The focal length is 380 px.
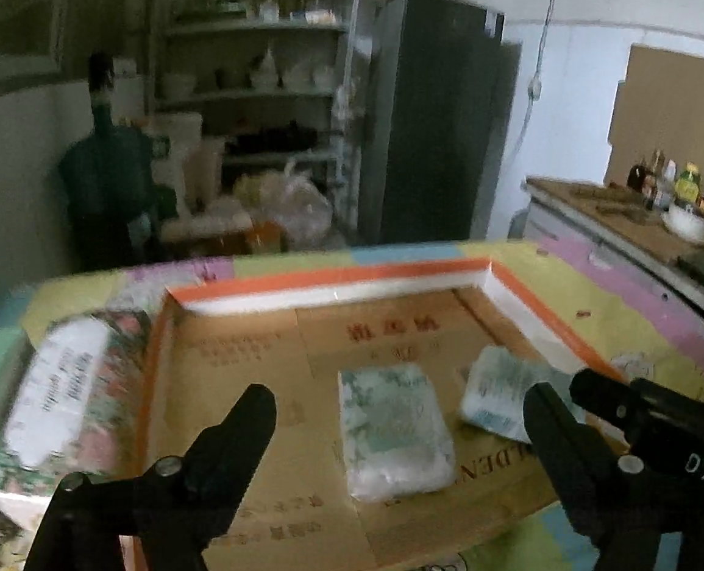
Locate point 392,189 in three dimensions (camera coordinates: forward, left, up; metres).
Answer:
(1.878, -0.203, 0.494)

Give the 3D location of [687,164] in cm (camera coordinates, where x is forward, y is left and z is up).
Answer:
(87.0, -116.4, 44.1)

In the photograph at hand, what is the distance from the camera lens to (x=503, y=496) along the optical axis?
0.553ft

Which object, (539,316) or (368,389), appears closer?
(368,389)

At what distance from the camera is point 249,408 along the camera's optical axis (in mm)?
99

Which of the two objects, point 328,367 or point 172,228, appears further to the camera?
point 172,228

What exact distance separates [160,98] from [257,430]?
1899mm

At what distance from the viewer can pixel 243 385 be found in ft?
0.775

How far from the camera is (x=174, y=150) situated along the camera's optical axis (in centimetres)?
109.7

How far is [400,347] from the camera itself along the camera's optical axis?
0.276 meters

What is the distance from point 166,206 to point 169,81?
0.858 meters

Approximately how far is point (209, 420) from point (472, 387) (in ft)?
0.527

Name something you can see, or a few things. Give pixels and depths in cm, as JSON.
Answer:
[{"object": "tray", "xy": [308, 288], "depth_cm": 31.0}]

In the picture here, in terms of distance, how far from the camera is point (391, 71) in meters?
1.605

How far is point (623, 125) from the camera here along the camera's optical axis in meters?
1.124

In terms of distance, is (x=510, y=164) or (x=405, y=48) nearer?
(x=405, y=48)

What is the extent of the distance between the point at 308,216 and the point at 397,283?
0.742 metres

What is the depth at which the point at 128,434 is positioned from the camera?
0.501 ft
